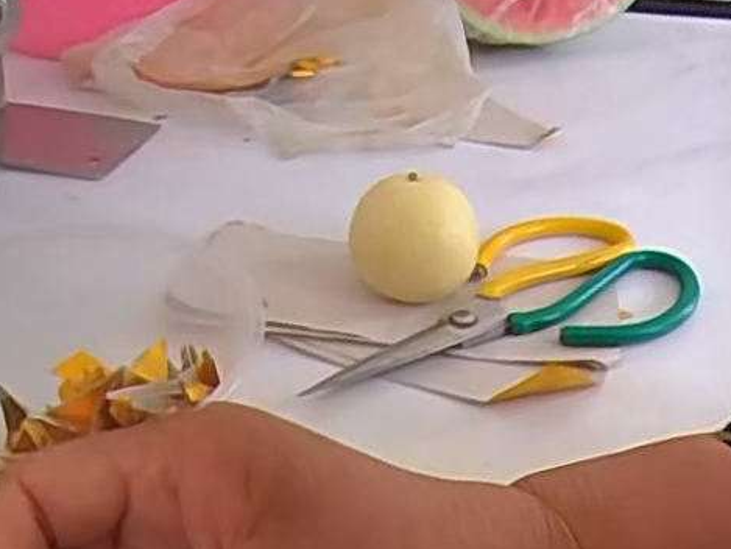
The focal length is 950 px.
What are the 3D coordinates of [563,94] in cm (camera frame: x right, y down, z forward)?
(13.7, -12.4, 64.5)

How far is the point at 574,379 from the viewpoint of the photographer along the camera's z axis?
1.337 feet

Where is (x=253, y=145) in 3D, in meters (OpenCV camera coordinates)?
(-0.070, -0.081, 0.589)

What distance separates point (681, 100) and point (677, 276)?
0.712 feet

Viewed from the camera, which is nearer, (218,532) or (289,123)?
(218,532)

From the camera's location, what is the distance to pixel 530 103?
62.1 centimetres

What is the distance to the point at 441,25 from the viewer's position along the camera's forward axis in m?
0.618

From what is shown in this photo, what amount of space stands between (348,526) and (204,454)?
0.036m

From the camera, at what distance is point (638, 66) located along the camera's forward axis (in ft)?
2.236

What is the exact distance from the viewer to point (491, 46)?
0.672m

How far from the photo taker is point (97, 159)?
1.911ft

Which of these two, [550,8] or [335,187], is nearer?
[335,187]

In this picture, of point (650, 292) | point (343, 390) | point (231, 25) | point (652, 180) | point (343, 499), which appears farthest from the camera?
point (231, 25)

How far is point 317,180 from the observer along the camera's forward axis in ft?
1.894

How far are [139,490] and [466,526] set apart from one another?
0.233 ft

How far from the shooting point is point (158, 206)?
549 millimetres

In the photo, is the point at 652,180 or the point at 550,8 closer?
the point at 652,180

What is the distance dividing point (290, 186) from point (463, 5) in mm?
181

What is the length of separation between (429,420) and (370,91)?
0.279m

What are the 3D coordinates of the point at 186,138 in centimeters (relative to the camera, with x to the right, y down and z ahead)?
(-11.4, -8.7, 59.7)

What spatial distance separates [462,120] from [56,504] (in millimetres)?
427

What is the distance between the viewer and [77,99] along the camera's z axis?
0.648 m

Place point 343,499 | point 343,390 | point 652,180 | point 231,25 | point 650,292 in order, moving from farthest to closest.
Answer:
point 231,25, point 652,180, point 650,292, point 343,390, point 343,499
